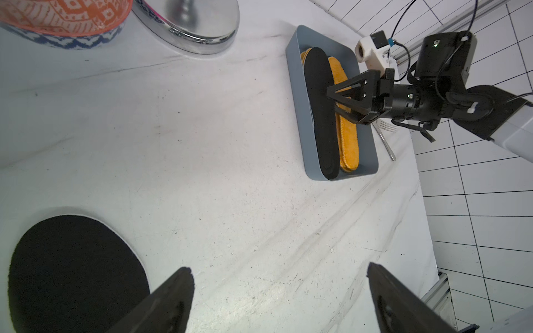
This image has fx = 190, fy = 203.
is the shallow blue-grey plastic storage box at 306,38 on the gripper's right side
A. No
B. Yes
B.
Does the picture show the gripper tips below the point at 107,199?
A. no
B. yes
B.
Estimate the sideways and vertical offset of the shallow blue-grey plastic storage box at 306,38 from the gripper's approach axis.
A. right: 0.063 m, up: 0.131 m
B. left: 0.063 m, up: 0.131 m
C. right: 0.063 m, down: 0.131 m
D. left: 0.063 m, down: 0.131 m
A.
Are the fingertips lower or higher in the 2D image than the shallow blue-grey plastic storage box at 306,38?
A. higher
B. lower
B.
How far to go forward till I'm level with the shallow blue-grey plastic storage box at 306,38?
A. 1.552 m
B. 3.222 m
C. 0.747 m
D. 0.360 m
D.
